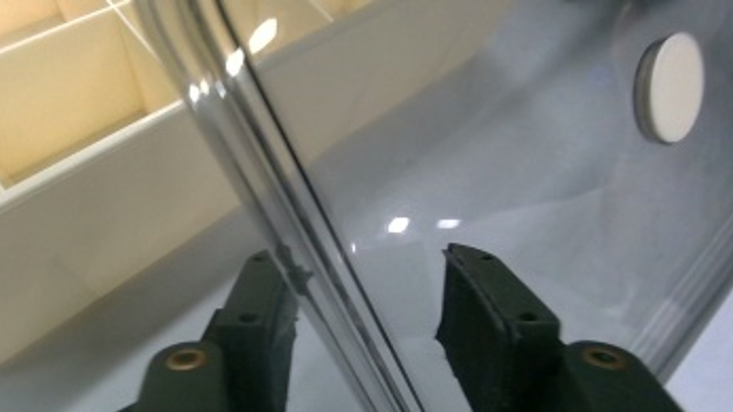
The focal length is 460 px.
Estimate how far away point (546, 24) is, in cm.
25.5
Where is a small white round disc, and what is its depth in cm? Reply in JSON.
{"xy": [672, 66], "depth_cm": 23.7}
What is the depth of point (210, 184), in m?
0.139
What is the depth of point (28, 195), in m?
0.090
